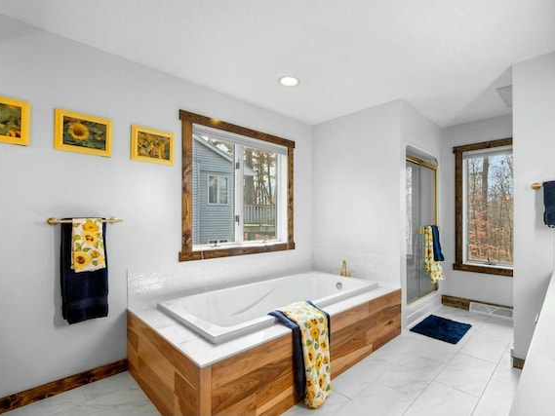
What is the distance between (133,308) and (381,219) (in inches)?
97.1

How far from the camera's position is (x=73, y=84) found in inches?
87.7

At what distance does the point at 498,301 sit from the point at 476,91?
2.46 meters

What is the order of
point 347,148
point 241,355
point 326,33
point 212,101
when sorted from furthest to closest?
point 347,148 > point 212,101 > point 326,33 > point 241,355

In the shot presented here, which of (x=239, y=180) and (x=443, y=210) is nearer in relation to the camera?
(x=239, y=180)

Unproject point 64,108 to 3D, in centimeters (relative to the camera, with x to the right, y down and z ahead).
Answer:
(-148, -69, 219)

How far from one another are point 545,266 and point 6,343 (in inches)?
146

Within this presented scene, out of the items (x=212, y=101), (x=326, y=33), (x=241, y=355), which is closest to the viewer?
(x=241, y=355)

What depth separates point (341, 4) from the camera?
175 cm

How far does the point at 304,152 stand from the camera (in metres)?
3.86

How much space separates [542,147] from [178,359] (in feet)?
9.44

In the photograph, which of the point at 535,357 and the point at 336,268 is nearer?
the point at 535,357

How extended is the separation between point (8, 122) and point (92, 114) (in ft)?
1.57

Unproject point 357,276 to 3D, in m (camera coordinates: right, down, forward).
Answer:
(0.91, 0.77, 3.40)

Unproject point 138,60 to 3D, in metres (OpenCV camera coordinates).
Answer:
(-1.10, -1.17, 2.46)

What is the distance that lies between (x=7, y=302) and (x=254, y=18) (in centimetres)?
234

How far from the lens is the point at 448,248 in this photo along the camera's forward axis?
3988mm

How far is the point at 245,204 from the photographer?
11.0 feet

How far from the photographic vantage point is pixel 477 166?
3809mm

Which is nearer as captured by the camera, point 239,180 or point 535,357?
point 535,357

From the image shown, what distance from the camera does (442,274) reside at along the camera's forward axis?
3604mm

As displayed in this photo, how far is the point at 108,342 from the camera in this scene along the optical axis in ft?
7.69

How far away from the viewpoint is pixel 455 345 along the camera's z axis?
2.76 m
